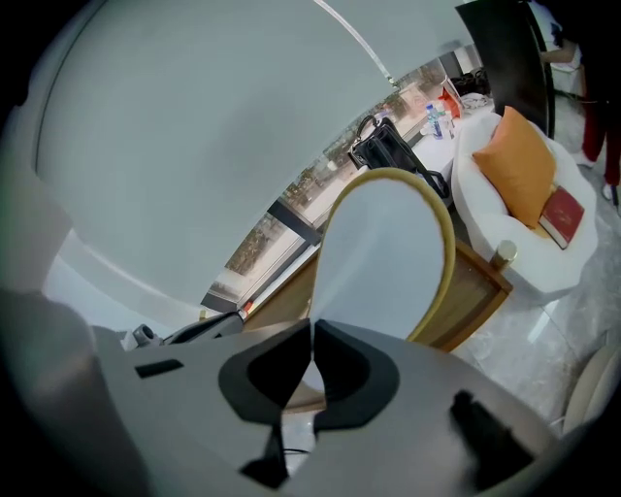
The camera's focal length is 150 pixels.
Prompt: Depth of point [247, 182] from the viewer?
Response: ~53.5 centimeters

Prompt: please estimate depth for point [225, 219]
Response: ~59.2 centimeters

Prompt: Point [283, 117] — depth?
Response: ~43.1 centimeters

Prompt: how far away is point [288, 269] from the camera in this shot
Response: ~96.2 centimeters

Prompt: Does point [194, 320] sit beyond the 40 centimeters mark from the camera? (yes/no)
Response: yes

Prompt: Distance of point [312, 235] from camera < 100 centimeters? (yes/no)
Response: yes

